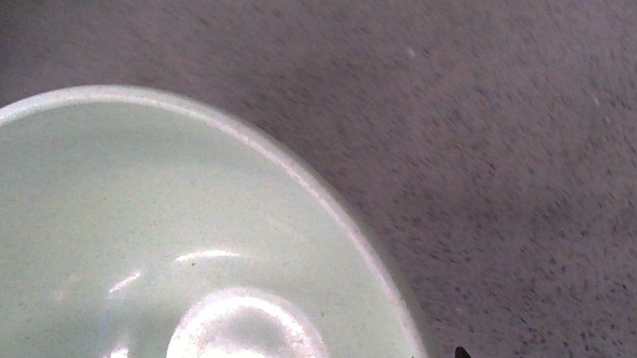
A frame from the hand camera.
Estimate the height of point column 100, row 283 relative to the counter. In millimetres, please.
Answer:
Measured up from the counter, point column 100, row 283 is at 125mm.
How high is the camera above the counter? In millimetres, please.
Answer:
The camera is 246mm above the counter.
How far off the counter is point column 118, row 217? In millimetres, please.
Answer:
Relative to the counter, the height of point column 118, row 217 is 137mm.
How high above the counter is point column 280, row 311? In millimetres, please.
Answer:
Relative to the counter, the height of point column 280, row 311 is 115mm.
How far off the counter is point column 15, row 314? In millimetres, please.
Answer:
Point column 15, row 314 is 134mm above the counter.
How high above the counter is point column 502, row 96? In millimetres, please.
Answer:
Relative to the counter, the height of point column 502, row 96 is 0mm.
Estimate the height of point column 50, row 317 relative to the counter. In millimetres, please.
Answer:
Relative to the counter, the height of point column 50, row 317 is 128mm.
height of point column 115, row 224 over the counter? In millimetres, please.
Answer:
Point column 115, row 224 is 136mm above the counter.
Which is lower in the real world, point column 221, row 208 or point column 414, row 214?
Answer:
Of point column 221, row 208 and point column 414, row 214, point column 414, row 214 is lower.
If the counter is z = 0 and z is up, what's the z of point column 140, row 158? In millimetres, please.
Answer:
Point column 140, row 158 is 155mm above the counter.
